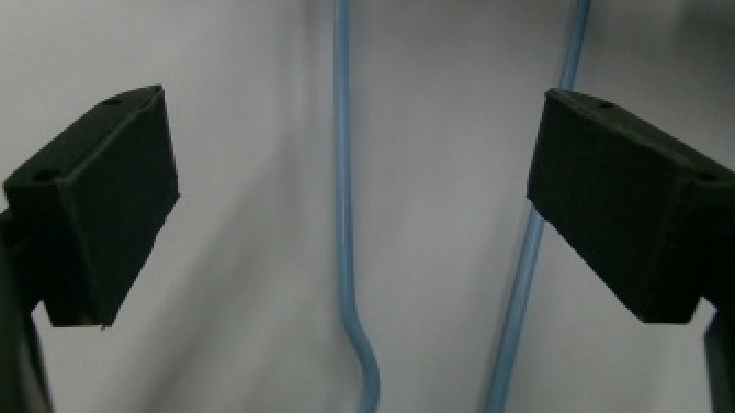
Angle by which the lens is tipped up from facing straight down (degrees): 21°
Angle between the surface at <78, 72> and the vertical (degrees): 90°
